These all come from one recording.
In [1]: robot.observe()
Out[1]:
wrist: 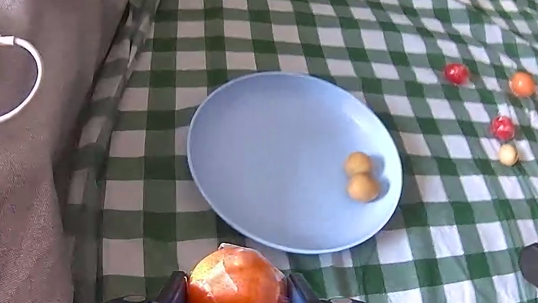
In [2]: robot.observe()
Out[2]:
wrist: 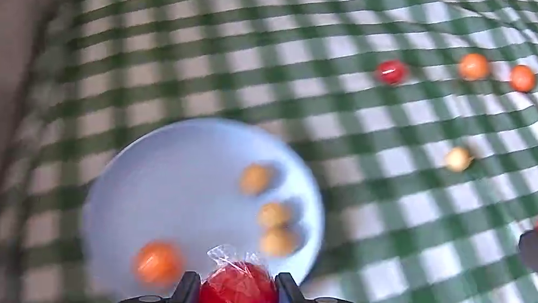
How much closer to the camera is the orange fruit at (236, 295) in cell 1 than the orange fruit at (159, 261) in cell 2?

17.1 centimeters.

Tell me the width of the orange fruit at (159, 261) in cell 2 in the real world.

3.8 centimeters.

